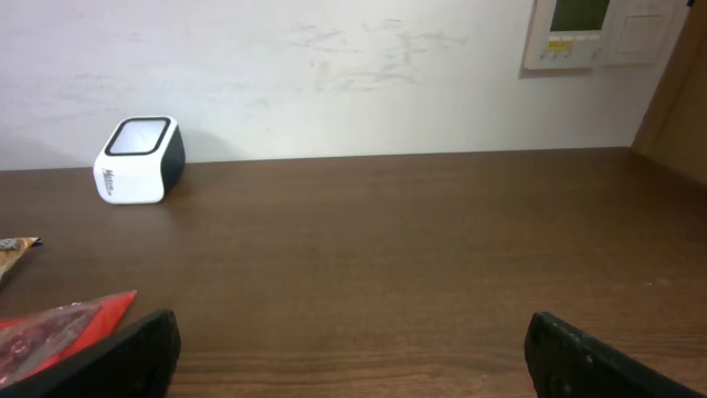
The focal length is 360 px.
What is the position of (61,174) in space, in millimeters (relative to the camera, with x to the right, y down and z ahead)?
(-479, -39, 588)

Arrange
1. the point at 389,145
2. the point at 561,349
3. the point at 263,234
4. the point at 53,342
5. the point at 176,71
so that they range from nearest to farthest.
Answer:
the point at 561,349 → the point at 53,342 → the point at 263,234 → the point at 176,71 → the point at 389,145

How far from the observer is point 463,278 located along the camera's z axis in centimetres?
36.2

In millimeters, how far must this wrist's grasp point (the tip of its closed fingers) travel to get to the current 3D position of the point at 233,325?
251

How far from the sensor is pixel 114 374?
7.0 cm

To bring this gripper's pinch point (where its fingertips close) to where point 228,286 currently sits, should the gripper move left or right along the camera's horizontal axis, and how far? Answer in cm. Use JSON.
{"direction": "left", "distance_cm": 12.1}

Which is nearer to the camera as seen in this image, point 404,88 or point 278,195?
point 278,195

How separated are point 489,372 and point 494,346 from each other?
2.5 centimetres

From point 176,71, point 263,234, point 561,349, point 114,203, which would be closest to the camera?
point 561,349

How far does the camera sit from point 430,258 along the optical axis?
0.39 m

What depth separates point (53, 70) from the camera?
21.19 inches

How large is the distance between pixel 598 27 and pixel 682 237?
34.8 centimetres

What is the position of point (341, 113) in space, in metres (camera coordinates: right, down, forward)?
(-0.014, -0.142, 0.604)

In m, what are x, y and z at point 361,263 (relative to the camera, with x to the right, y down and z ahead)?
(0.012, 0.070, 0.383)

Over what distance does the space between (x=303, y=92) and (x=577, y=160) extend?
1.584 ft

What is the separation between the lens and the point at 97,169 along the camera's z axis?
0.47 meters

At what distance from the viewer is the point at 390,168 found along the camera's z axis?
59.2cm

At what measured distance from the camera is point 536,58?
581 millimetres

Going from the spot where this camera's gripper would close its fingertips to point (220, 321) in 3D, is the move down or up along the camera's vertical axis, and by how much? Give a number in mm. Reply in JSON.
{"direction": "down", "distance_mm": 75}

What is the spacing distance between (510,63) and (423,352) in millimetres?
500

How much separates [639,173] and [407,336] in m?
0.53

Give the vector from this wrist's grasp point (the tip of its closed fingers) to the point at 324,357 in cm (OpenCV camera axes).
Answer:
(-2.0, 9.1, 18.8)

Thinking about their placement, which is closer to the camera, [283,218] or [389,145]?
[283,218]

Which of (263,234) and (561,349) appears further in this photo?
(263,234)

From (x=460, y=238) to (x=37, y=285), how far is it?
451 millimetres

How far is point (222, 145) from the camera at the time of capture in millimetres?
616

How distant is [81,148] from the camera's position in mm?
600
